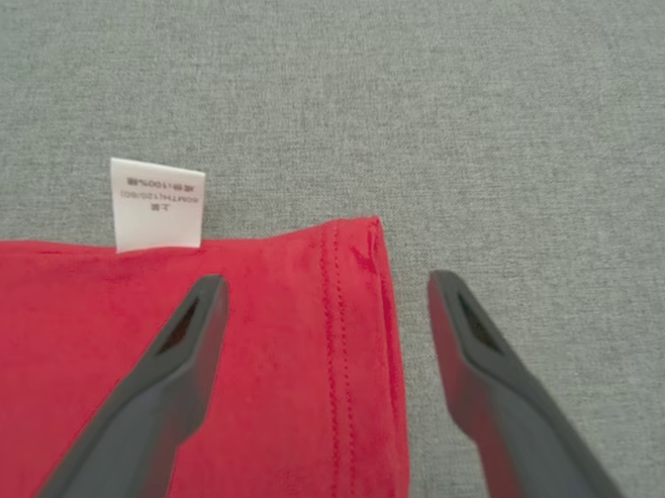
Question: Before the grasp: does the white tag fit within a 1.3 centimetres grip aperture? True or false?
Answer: false

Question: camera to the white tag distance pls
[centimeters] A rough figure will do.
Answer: 15 centimetres

